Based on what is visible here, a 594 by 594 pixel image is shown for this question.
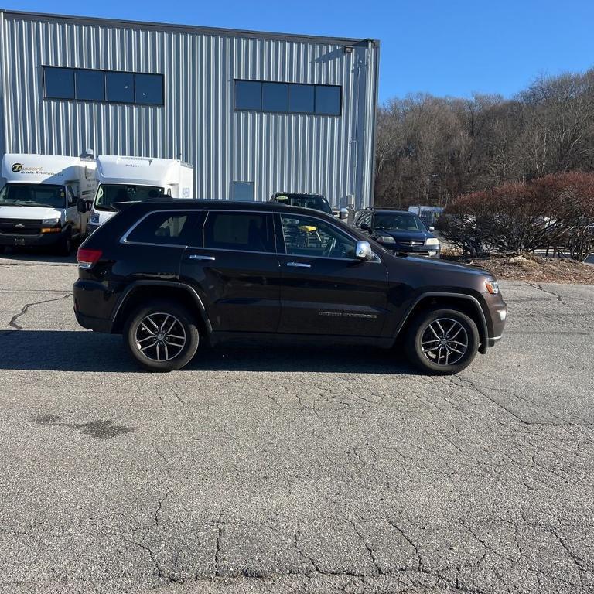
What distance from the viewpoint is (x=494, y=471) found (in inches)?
164

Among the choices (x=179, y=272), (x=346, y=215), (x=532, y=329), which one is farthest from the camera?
(x=346, y=215)

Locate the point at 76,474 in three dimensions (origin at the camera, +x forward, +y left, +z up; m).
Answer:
(3.94, 1.47, -1.18)

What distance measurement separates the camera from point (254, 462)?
4191mm

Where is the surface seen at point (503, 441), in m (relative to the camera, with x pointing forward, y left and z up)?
(4.70, -1.64, -1.15)

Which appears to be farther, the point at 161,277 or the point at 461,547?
the point at 161,277

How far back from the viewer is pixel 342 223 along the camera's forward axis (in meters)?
6.26

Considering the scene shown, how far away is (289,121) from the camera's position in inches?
985

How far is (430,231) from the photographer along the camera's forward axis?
18.1 m

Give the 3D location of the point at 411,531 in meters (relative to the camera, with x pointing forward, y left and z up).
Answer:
(3.38, -0.65, -1.34)

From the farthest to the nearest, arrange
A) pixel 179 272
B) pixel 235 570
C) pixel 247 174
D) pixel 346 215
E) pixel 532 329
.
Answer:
pixel 247 174 → pixel 346 215 → pixel 532 329 → pixel 179 272 → pixel 235 570

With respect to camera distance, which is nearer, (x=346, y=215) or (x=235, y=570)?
(x=235, y=570)

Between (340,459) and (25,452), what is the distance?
2263 mm

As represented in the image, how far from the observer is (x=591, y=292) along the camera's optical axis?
41.8 ft

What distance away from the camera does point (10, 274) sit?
1288 centimetres

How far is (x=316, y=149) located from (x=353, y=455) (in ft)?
73.0

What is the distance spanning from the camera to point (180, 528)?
334 centimetres

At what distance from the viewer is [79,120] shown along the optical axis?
2384 centimetres

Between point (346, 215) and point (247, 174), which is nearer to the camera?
point (346, 215)

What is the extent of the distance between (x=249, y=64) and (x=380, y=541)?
23843 mm

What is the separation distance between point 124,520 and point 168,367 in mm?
2837

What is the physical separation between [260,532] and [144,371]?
3.27m

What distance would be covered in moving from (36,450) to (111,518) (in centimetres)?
119
